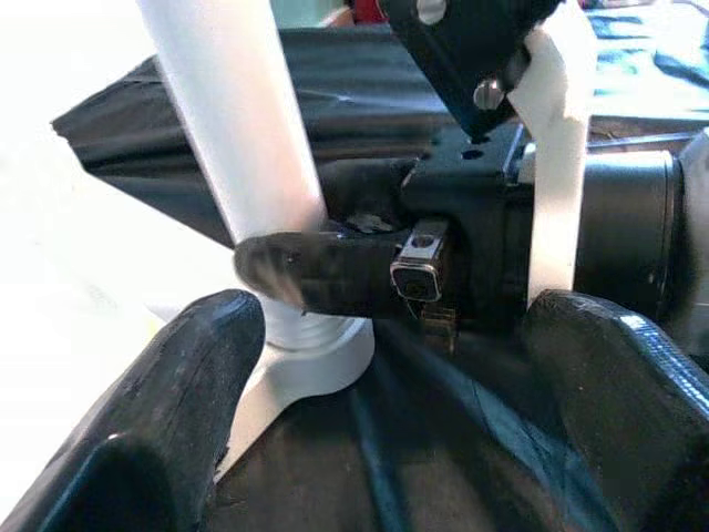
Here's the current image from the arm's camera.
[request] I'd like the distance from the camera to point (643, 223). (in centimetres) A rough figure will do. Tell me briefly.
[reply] Point (643, 223) lies at roughly 10 cm from the camera.
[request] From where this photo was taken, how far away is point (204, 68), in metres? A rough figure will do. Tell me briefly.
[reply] The distance between the lens and point (204, 68) is 0.12 m.
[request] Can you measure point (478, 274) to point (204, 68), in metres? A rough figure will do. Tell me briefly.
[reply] The segment joining point (478, 274) and point (204, 68) has a length of 0.09 m.
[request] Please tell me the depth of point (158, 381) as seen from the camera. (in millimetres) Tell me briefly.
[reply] The z-distance from the camera to point (158, 381) is 63 mm.
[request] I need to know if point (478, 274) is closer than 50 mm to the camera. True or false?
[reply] false
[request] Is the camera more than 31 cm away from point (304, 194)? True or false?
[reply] false
